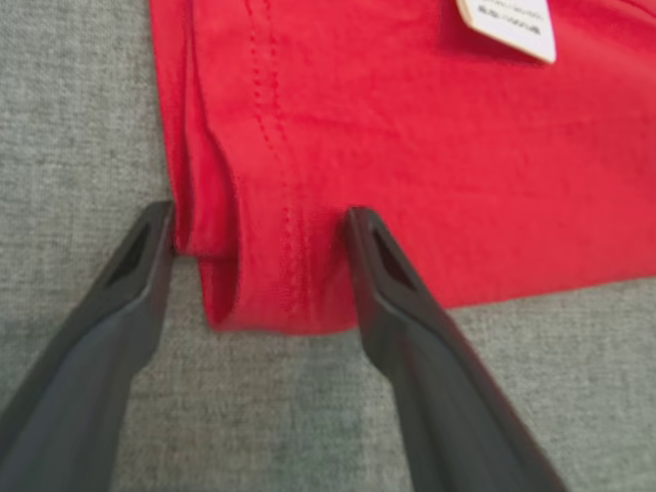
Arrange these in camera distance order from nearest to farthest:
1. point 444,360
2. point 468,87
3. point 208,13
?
1. point 444,360
2. point 208,13
3. point 468,87

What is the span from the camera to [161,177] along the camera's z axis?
0.305 ft

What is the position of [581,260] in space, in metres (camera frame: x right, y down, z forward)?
(0.058, 0.003, 0.127)

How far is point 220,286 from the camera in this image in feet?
0.308

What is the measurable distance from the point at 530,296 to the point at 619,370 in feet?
0.096

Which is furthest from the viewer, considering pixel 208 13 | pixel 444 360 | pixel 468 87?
pixel 468 87

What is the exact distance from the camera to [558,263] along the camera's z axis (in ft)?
0.410

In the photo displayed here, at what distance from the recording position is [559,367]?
125mm

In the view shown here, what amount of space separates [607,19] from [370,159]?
0.270 feet

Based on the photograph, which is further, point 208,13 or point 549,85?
point 549,85

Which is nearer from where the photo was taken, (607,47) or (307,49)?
(307,49)

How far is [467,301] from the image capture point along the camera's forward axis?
4.58 inches

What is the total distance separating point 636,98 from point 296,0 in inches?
3.38

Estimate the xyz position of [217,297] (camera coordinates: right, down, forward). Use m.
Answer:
(-0.021, 0.010, 0.094)

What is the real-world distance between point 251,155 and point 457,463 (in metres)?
0.060

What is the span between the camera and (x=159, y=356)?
0.294ft

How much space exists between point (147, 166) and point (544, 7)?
0.100 metres

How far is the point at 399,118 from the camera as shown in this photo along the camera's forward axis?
4.43 inches

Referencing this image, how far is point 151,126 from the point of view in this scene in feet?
0.307

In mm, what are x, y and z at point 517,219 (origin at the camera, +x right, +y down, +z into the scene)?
(42, -6, 121)

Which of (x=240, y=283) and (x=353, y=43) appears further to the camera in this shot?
(x=353, y=43)

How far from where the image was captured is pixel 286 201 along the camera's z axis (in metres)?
0.097

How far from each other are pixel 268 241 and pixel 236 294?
0.038ft
